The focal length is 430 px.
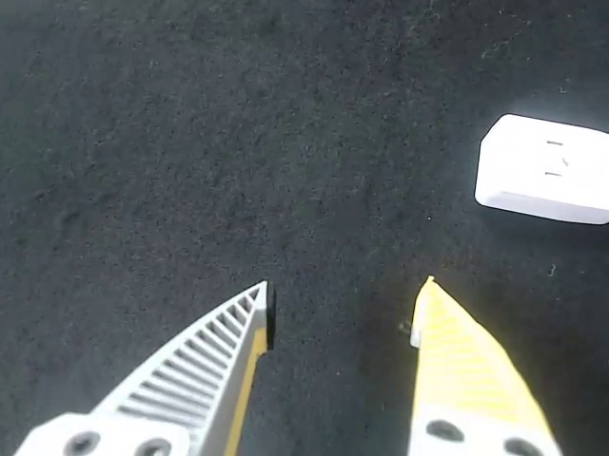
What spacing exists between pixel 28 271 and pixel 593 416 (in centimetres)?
22.7

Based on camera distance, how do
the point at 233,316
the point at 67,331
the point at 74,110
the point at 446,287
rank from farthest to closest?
1. the point at 74,110
2. the point at 67,331
3. the point at 446,287
4. the point at 233,316

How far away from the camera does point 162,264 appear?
18.3 centimetres

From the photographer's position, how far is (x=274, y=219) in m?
0.180

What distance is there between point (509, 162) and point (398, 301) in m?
0.063

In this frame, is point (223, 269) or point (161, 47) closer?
point (223, 269)

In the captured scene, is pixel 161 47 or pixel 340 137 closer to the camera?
pixel 340 137

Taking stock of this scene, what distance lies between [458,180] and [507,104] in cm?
3.8

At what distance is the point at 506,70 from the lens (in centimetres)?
18.0

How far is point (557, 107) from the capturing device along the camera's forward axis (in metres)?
0.173

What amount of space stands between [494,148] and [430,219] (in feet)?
0.113

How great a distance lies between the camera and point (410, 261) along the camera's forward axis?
0.546 ft

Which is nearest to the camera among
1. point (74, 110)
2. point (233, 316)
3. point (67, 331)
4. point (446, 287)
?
point (233, 316)

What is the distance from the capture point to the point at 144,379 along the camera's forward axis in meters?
0.087

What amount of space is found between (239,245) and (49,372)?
94 millimetres

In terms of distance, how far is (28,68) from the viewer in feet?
0.733

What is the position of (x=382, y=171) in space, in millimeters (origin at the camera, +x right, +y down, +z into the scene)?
(36, -21, 178)

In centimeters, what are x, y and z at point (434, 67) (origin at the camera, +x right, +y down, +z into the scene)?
(6.0, -6.6, 18.6)

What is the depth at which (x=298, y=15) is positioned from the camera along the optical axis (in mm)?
204

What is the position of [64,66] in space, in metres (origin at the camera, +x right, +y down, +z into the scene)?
(-0.116, -0.079, 0.220)

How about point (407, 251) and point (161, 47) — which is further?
point (161, 47)

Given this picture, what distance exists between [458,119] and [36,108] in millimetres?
199

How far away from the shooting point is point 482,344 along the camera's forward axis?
0.096m
